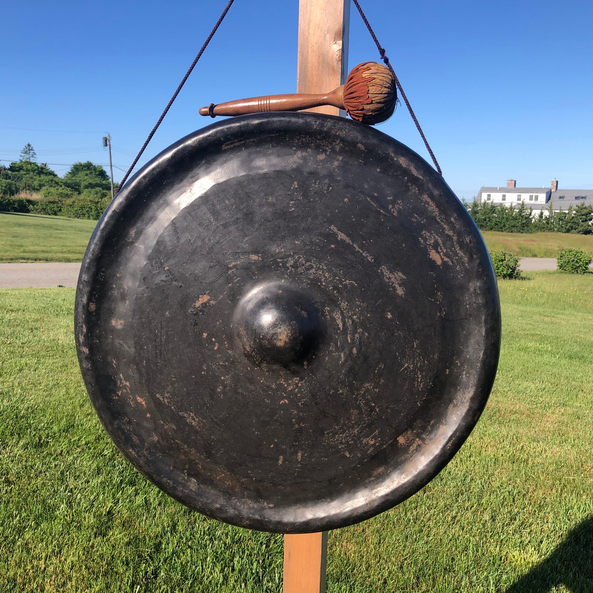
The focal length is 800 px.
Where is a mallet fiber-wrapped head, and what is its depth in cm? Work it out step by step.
Position in the image: (370, 93)
Opposite edges: (369, 62), (370, 124)
Apparent size = sqrt((370 - 369)^2 + (124 - 62)^2) = 62 px
True size ≈ 10.3 cm
Distance from the camera = focal length * true size / apparent size = 800 * 10.3 / 62 = 132.9 cm
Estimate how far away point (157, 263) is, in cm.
133.5
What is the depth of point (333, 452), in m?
1.33
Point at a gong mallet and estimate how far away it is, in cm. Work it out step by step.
Position in the image: (348, 97)
Opposite edges: (201, 111), (397, 92)
Apparent size = sqrt((397 - 201)^2 + (111 - 92)^2) = 197 px
True size ≈ 32.7 cm
Distance from the camera = focal length * true size / apparent size = 800 * 32.7 / 197 = 132.8 cm
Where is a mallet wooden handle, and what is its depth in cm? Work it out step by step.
Position in the image: (276, 104)
Opposite edges: (200, 111), (343, 96)
Apparent size = sqrt((343 - 200)^2 + (111 - 96)^2) = 144 px
True size ≈ 25.4 cm
Distance from the camera = focal length * true size / apparent size = 800 * 25.4 / 144 = 141.1 cm
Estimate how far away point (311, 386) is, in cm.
131.9
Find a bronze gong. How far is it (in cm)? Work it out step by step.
Position in the image: (289, 323)
Opposite edges: (90, 246), (484, 397)
Apparent size = sqrt((484 - 90)^2 + (397 - 246)^2) = 422 px
True size ≈ 69.6 cm
Distance from the camera = focal length * true size / apparent size = 800 * 69.6 / 422 = 131.9 cm
